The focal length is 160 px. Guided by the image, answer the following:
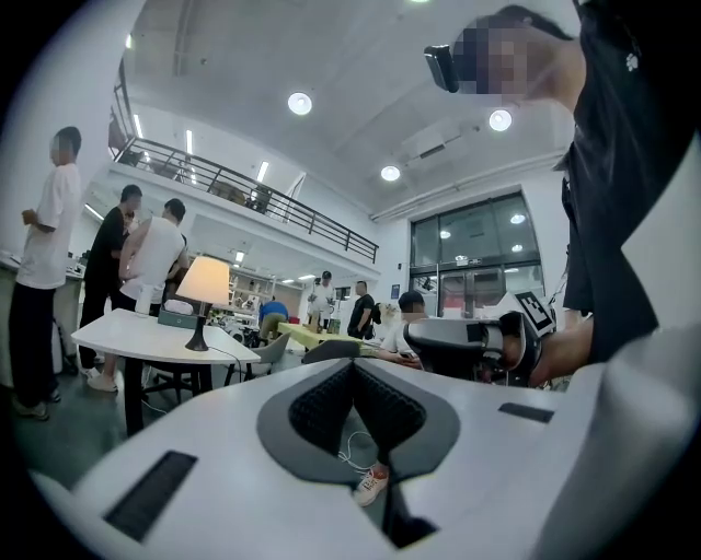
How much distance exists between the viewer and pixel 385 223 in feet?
19.13

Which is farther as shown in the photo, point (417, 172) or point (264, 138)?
point (417, 172)

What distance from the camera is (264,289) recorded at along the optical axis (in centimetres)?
362.9

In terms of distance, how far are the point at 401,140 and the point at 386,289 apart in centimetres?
428.7

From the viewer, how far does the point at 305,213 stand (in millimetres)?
4116

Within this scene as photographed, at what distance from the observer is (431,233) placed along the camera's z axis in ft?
15.65

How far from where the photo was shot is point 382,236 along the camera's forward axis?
18.930 ft

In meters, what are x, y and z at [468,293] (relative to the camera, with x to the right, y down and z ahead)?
(2.841, 0.307, 3.569)

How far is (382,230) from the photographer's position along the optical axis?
5.85m

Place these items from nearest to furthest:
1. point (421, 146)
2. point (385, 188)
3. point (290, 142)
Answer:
point (421, 146), point (290, 142), point (385, 188)

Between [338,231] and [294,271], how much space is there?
2.32m

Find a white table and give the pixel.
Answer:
[133,331]

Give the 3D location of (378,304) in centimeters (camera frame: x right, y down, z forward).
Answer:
(77.5, 68.3, 474.4)

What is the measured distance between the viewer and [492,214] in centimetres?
344.4

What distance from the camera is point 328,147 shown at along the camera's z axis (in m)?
3.97

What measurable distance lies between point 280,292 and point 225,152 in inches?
232.88

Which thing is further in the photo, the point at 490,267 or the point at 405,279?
the point at 405,279

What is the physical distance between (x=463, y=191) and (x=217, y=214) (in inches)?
235.54
